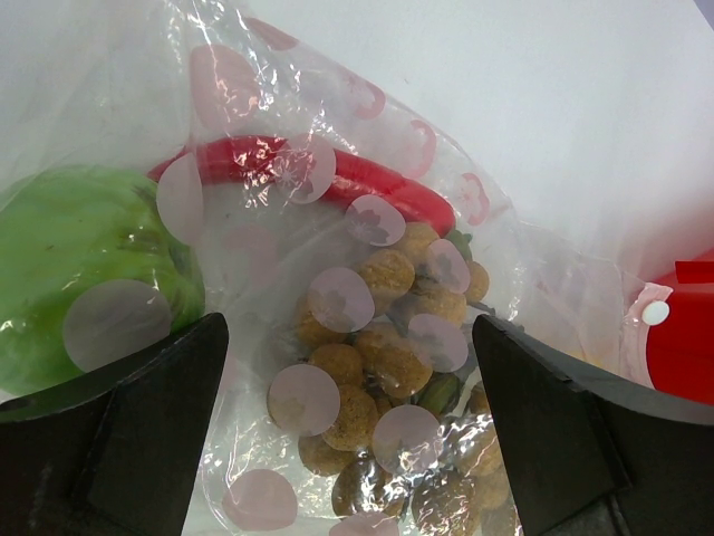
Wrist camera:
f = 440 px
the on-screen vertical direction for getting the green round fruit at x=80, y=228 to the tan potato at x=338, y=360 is down
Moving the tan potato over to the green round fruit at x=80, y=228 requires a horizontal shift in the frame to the left.
